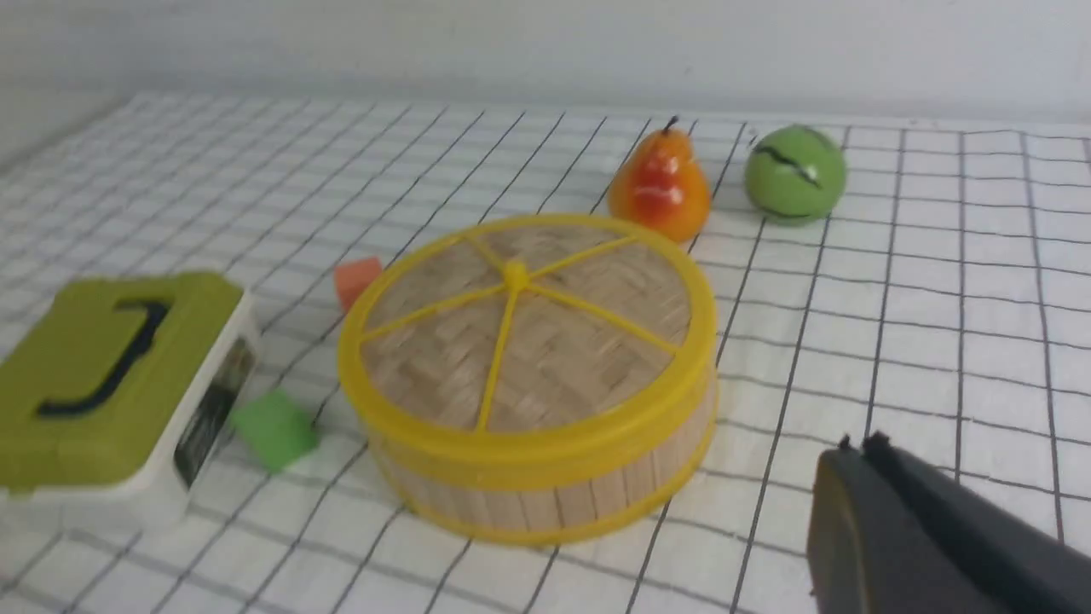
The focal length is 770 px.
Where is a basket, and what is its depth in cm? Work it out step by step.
Position in the image: (524, 350)
Endpoints: (343, 387), (714, 373)
Size in pixels = √((714 - 343)² + (387 - 373)²) = 371 px
Physical size ≈ 20.3 cm
Depth = focal length × physical size / size in pixels = 770 × 20.3 / 371 = 42.1 cm
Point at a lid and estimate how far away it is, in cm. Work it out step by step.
Position in the image: (100, 367)
Endpoints: (27, 490), (151, 278)
Size in pixels = √((151 - 27)² + (490 - 278)²) = 246 px
Physical size ≈ 15.6 cm
Depth = focal length × physical size / size in pixels = 770 × 15.6 / 246 = 48.8 cm
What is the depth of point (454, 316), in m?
0.456
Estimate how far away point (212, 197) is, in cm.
85.2
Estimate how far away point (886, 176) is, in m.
0.676
